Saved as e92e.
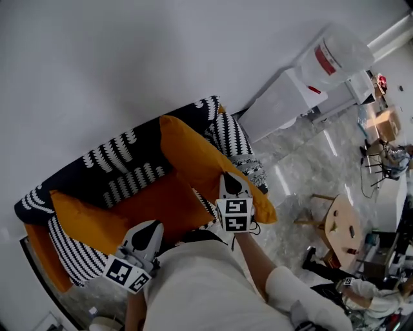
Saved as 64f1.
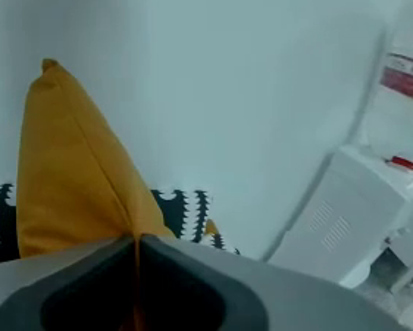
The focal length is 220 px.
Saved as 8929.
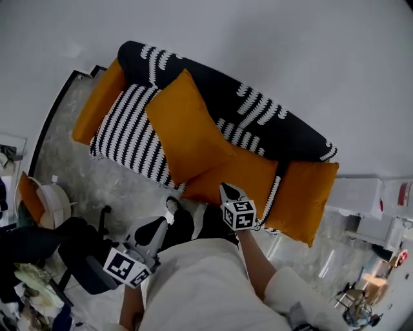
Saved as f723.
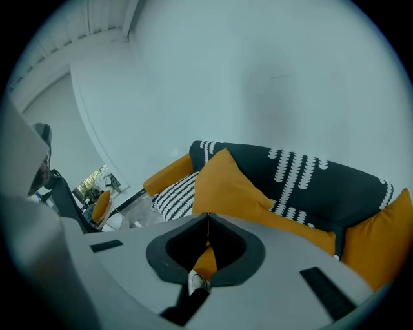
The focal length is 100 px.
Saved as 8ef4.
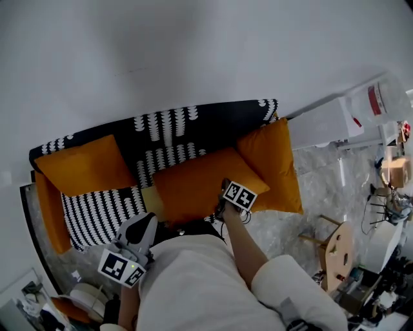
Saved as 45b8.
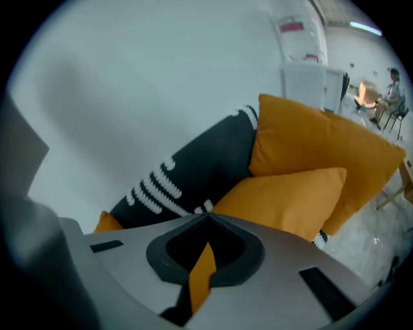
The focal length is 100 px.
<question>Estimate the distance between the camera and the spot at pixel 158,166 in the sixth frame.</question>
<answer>40.0 cm from the camera.</answer>
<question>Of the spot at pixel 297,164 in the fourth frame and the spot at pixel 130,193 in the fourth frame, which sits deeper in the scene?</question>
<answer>The more distant is the spot at pixel 130,193 in the fourth frame.</answer>
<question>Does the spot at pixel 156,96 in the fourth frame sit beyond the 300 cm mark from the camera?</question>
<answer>Nope</answer>
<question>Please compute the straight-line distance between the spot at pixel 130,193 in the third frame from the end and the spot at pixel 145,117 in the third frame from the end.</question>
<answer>Around 126.5 cm, point to point.</answer>
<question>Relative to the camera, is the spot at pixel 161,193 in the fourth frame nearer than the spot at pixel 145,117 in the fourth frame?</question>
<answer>Yep</answer>
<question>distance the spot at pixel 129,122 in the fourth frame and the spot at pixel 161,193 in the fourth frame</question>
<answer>Roughly 115.5 cm.</answer>
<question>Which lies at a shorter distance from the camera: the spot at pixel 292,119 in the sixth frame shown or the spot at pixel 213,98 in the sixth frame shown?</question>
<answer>Pretty sure it's the spot at pixel 292,119 in the sixth frame shown.</answer>
